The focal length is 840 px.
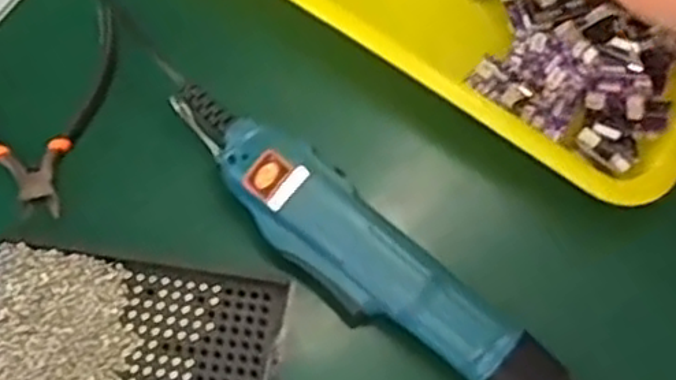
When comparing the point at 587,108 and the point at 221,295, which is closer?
the point at 221,295

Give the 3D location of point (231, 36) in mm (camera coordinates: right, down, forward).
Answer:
(-61, -89, 485)

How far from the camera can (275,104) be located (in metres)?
0.490

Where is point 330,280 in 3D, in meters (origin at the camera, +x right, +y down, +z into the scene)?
(-0.004, 0.042, 0.387)

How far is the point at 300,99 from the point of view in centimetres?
48.8

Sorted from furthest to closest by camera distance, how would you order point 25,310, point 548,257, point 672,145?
point 548,257 → point 672,145 → point 25,310

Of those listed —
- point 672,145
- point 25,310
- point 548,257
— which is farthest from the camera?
point 548,257

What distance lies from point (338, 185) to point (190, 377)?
0.109 metres

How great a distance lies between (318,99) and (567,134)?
0.465 feet

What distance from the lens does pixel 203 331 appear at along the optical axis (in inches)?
14.83

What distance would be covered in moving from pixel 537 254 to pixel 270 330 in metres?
0.170

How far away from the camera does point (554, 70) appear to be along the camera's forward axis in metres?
0.426

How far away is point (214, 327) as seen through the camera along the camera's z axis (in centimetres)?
37.8

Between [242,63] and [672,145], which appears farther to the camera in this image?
[242,63]

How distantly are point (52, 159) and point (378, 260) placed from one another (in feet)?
0.538

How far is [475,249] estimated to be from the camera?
1.565 ft

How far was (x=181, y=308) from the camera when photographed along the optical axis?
0.379 meters

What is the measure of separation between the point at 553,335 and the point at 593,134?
4.65 inches

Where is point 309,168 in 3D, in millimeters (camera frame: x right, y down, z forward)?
(-13, -10, 389)

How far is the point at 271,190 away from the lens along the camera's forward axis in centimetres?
38.3

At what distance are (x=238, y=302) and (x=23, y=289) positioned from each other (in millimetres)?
95

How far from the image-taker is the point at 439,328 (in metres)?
0.377

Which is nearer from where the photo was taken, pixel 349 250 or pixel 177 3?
pixel 349 250
